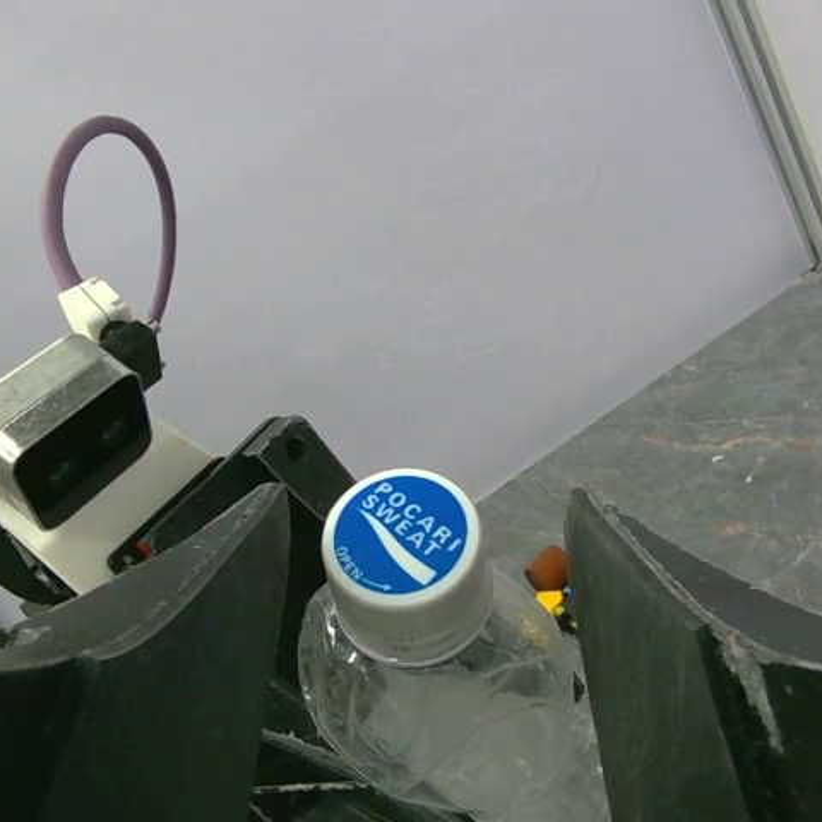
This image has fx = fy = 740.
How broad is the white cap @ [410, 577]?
1.1 inches
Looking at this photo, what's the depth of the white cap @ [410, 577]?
5.0 inches
